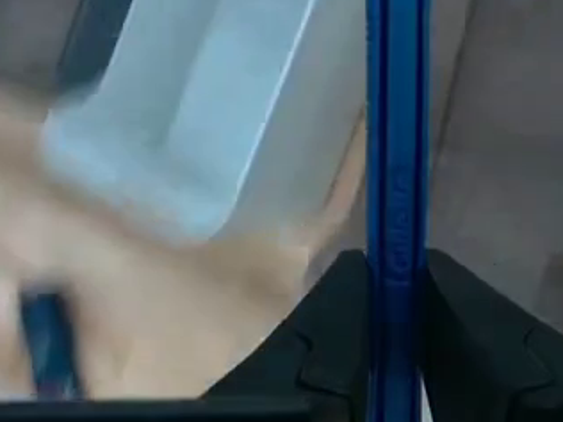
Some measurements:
Is it the case that the point at <86, 266> is closer to the camera than the thin blue stick seen at <399, 81>? Yes or no?
no
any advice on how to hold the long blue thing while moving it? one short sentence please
keep a firm grip on its sides so it doesn't twist or slip out.
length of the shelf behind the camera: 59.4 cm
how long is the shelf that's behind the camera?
59.4 cm
Depth estimate for the point at <32, 186>, please. In inches, please. Roughly is fine.
about 17in
Can you see whether the point at <97, 237> or the point at <489, 292> is farther from the camera?
the point at <97, 237>
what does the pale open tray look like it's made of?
smooth plastic, by the look of it
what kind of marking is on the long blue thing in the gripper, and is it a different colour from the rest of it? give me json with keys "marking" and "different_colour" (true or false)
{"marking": "raised or moulded lettering", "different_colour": false}
